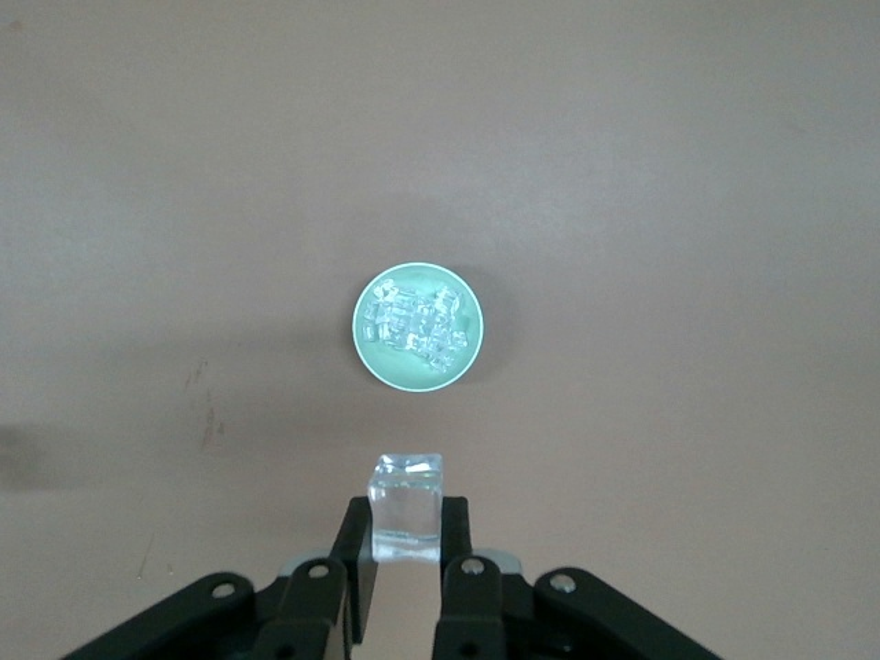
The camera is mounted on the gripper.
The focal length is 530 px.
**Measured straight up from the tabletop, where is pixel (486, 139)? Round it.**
0 cm.

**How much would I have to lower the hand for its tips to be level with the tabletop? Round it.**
44 cm.

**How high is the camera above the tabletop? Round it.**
59 cm.

